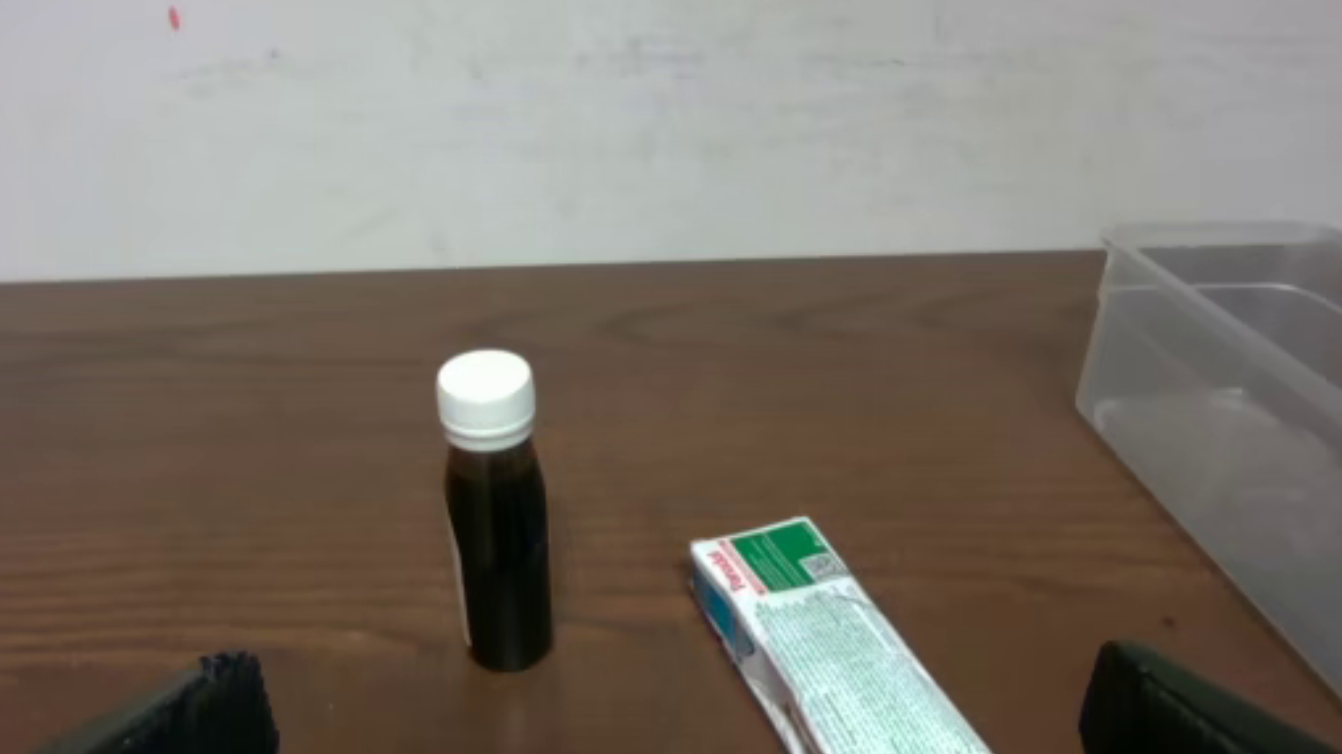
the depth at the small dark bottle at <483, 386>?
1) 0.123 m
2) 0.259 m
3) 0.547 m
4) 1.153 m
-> 2
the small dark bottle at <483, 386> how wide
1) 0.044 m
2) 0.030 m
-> 2
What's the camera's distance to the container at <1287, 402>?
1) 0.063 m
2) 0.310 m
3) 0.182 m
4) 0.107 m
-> 2
